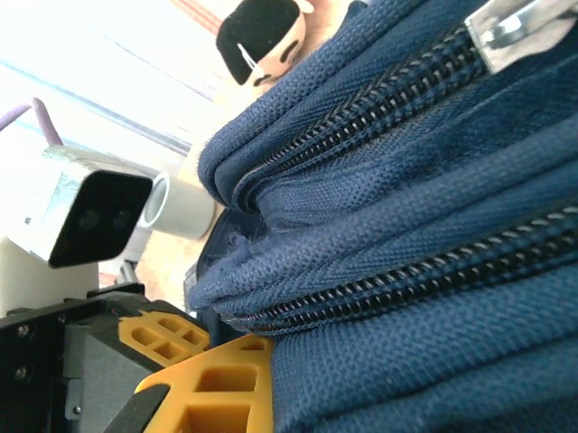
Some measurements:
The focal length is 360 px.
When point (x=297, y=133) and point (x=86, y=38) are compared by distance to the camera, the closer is point (x=297, y=133).
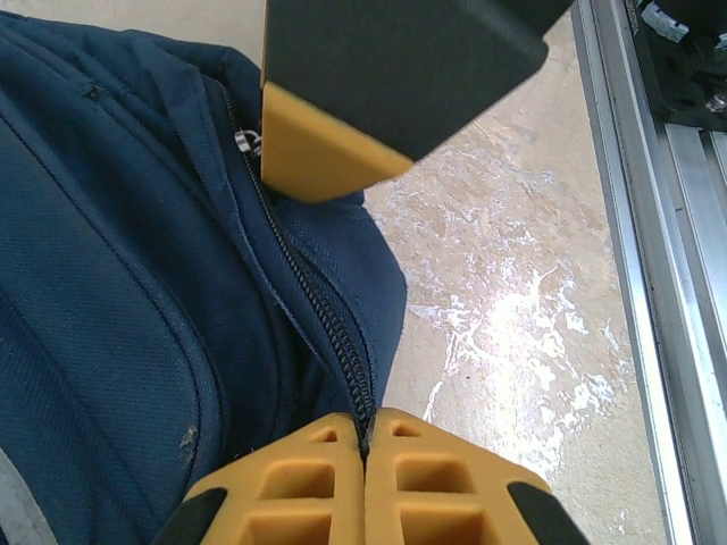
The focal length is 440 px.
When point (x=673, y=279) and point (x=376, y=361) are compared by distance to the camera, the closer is point (x=376, y=361).
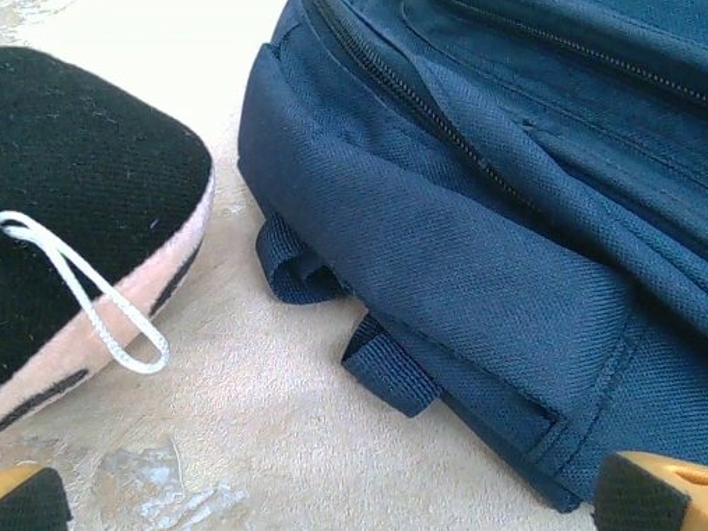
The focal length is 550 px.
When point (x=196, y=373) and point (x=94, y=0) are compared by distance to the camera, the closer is point (x=196, y=373).
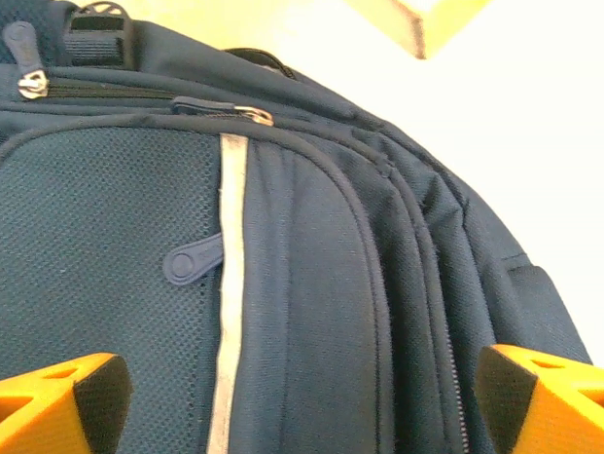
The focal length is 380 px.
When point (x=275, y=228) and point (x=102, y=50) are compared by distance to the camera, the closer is point (x=275, y=228).
